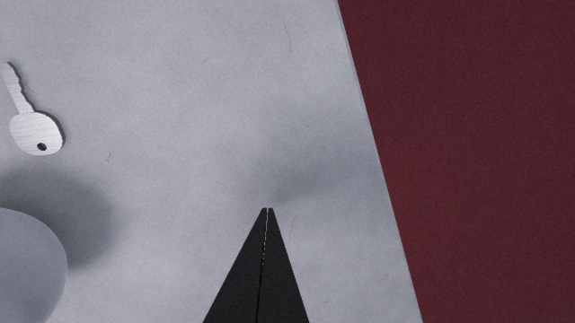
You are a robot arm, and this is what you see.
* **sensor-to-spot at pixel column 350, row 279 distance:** 21.2 centimeters
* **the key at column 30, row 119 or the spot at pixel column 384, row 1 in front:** the key at column 30, row 119
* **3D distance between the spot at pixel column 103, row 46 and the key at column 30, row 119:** 4.7 centimeters
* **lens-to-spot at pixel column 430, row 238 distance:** 137.8 centimeters
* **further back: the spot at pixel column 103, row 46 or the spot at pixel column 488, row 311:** the spot at pixel column 488, row 311
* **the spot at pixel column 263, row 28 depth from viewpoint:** 14.2 centimeters
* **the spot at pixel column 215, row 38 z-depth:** 14.1 centimeters
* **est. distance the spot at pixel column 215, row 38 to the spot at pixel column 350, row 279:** 16.5 centimeters
